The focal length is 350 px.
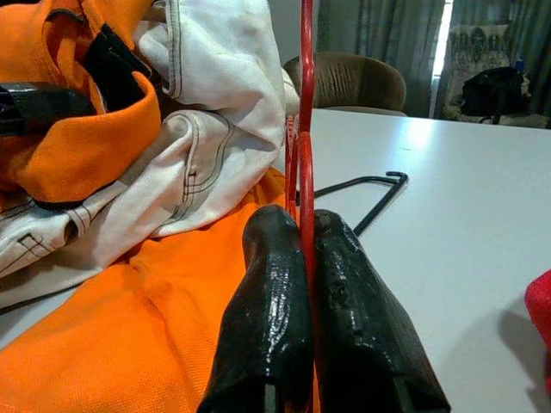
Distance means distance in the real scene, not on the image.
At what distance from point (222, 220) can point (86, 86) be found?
0.128 meters

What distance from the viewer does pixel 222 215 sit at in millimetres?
256

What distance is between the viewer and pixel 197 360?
138mm

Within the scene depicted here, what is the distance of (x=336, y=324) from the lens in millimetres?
60

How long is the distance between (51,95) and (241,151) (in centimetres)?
12.1

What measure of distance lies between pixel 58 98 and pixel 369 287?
0.212 metres

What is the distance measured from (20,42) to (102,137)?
0.239 ft

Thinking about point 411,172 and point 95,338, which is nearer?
point 95,338

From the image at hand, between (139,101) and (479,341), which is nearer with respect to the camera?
(479,341)

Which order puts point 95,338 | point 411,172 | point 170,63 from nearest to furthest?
point 95,338
point 170,63
point 411,172

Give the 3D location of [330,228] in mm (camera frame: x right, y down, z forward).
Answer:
(13, 7, 79)

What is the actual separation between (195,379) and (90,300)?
3.82 inches

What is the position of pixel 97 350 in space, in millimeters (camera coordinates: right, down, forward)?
(-76, 65, 148)

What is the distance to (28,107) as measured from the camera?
0.186 m

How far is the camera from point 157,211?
0.768 ft

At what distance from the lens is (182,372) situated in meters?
0.137

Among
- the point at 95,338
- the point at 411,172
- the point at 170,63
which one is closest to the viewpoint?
the point at 95,338

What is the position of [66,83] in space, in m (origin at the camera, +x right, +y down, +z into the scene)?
(-0.132, -0.073, 0.218)

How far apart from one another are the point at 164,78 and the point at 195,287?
5.74 inches

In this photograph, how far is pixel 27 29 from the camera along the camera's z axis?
0.662 feet

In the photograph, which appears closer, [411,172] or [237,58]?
[237,58]

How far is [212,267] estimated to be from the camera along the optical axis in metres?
0.209

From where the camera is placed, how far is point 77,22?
0.218 metres
